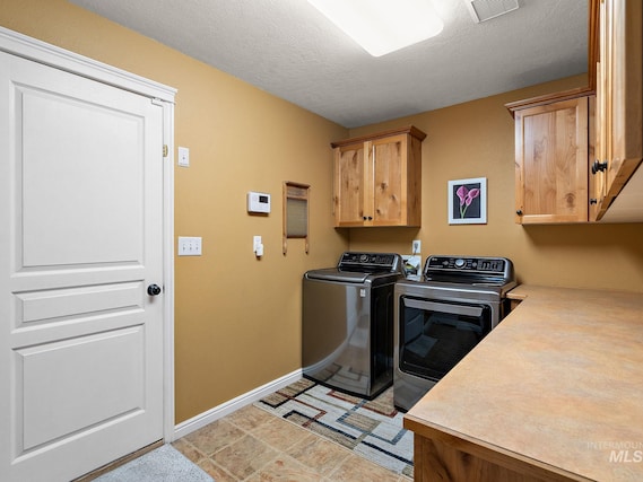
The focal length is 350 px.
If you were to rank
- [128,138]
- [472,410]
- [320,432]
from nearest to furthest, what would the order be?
[472,410] → [128,138] → [320,432]

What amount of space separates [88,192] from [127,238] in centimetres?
30

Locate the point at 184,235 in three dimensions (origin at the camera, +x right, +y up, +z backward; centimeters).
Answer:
(-87, 4, -217)

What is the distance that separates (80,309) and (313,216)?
1.97 meters

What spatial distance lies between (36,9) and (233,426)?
8.30 ft

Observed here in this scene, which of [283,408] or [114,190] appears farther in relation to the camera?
[283,408]

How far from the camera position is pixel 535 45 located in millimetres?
2109

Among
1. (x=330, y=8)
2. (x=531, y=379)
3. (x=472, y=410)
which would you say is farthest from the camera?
(x=330, y=8)

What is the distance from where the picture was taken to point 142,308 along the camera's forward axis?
198 centimetres

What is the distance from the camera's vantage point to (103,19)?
179 cm

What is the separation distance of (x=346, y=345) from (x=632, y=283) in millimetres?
1981

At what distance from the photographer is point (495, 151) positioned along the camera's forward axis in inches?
112

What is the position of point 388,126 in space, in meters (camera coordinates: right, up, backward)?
(0.65, 1.12, -3.44)

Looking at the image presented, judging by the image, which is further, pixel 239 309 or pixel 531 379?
pixel 239 309

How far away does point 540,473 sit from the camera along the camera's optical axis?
0.57 meters

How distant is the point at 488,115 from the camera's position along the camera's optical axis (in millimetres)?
2871

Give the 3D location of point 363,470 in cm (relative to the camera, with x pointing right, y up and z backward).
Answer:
(22, -123, -188)

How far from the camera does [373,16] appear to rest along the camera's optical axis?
1677 mm

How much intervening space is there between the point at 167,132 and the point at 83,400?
1.53m

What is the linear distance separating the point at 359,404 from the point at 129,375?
161 cm

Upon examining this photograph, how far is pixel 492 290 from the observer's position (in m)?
2.22

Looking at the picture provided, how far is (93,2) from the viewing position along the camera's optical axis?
1.67m

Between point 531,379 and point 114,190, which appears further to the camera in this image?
point 114,190
